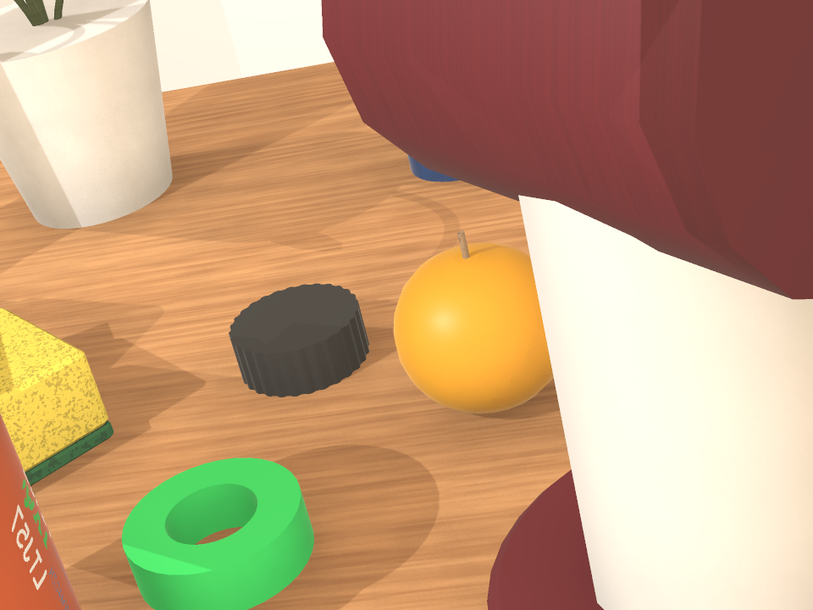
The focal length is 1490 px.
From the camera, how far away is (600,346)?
1.096ft

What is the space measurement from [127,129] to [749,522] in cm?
48.9

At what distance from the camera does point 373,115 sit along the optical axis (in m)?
0.350

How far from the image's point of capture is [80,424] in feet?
1.896

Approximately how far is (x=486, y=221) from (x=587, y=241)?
1.197 ft

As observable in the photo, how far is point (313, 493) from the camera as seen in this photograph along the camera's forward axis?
1.732 ft

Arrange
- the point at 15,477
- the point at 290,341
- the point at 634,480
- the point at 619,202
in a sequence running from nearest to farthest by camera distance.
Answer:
the point at 619,202 < the point at 634,480 < the point at 15,477 < the point at 290,341

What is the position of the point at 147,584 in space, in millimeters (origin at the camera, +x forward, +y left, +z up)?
(483, 84, -91)

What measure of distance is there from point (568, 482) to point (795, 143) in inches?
7.60

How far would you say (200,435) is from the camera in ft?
1.895

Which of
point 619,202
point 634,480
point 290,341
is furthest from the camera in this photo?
point 290,341

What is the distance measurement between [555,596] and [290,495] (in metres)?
0.124

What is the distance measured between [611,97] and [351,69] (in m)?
0.091

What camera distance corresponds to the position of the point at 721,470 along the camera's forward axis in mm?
337

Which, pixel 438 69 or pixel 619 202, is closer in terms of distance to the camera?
pixel 619 202

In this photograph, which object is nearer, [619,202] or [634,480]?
[619,202]

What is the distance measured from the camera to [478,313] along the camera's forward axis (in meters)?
0.513

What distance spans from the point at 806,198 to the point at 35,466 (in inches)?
14.73

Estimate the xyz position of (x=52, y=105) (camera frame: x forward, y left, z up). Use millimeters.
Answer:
(731, 174, 98)

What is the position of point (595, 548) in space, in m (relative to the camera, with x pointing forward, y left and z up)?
(0.382, -0.049, -0.062)

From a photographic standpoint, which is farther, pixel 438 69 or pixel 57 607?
pixel 57 607

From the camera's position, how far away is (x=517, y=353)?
1.691 ft

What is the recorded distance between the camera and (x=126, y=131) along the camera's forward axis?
757 mm
